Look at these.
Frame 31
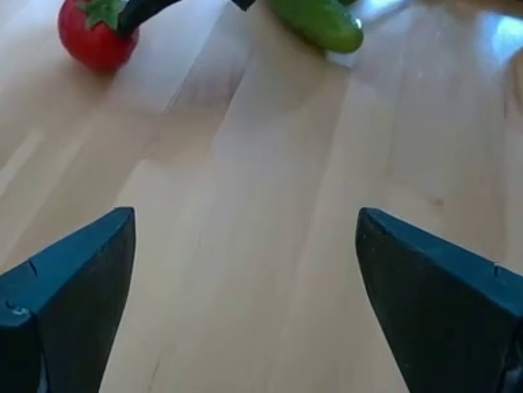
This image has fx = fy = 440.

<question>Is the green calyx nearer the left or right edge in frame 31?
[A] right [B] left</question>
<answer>B</answer>
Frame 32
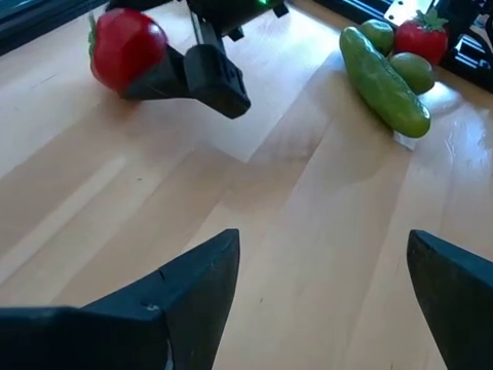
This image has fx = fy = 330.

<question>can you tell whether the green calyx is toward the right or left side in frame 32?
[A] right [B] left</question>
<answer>A</answer>
